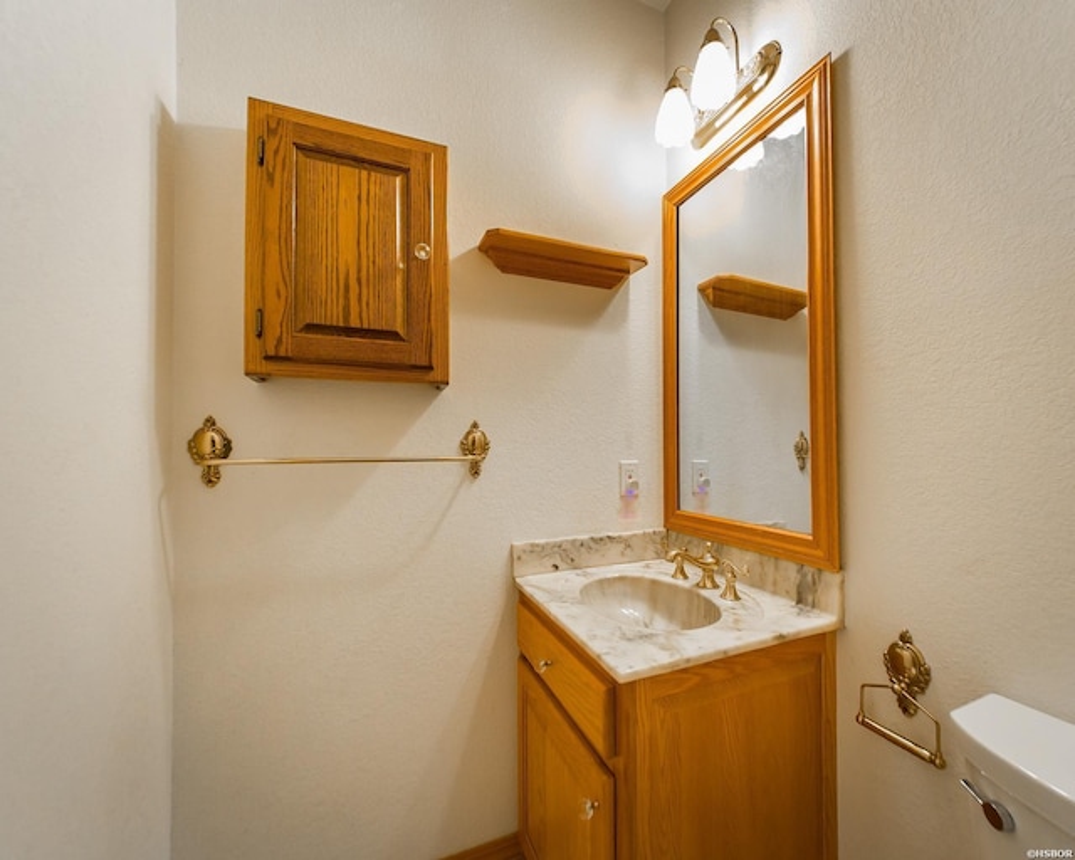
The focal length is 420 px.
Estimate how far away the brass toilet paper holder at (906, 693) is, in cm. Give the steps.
Edges: (908, 629), (932, 766)
Physical span: about 25.6 cm
Span in the image = sqrt((932 - 908)^2 + (766 - 629)^2) = 139 px
Depth = focal length * physical span / span in the image = 420 * 25.6 / 139 = 77.4 cm
